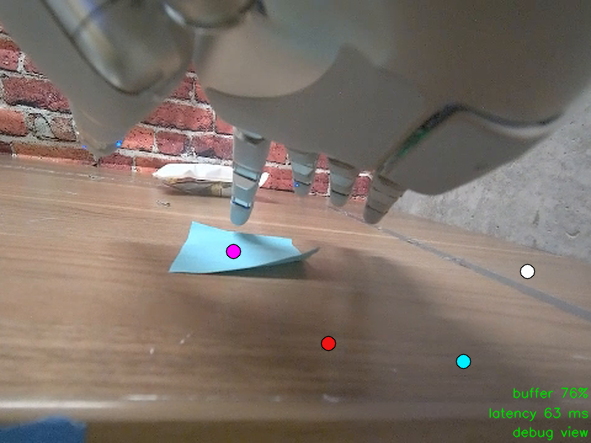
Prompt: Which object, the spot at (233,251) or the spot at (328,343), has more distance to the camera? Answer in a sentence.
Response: From the camera's viewpoint, the farther of the spot at (233,251) and the spot at (328,343) is the spot at (233,251).

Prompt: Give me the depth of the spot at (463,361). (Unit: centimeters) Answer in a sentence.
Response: The spot at (463,361) appears at a camera distance of 10 centimeters.

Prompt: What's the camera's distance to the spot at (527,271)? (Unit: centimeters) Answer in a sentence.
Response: From the lens, the spot at (527,271) is about 25 centimeters away.

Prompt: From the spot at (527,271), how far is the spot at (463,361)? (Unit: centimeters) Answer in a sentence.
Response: From the spot at (527,271) to the spot at (463,361) it is 21 centimeters.

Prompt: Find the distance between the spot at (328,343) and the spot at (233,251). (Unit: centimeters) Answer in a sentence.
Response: Between the spot at (328,343) and the spot at (233,251), the distance is 8 centimeters.

